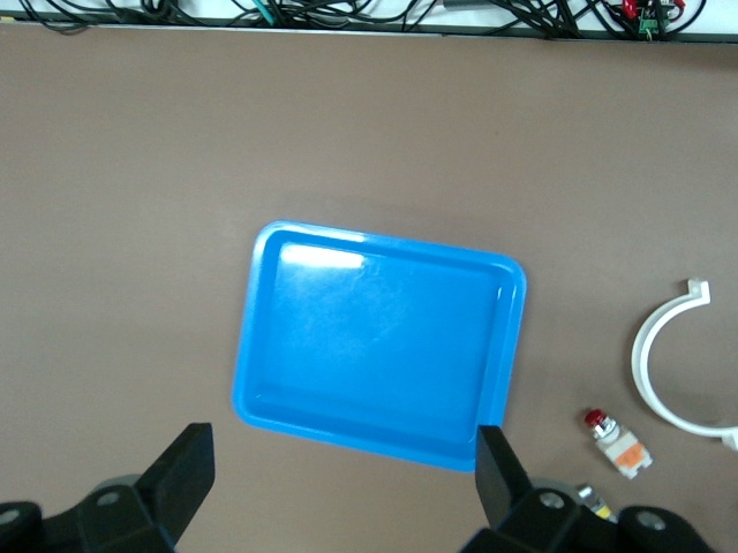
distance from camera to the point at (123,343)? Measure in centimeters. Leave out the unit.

60.8

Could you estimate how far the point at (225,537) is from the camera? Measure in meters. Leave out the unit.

0.597

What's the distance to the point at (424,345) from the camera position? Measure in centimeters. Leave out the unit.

56.3

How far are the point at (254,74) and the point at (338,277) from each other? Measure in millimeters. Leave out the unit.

288

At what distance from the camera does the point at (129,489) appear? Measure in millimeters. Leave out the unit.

111

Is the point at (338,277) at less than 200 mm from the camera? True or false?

false

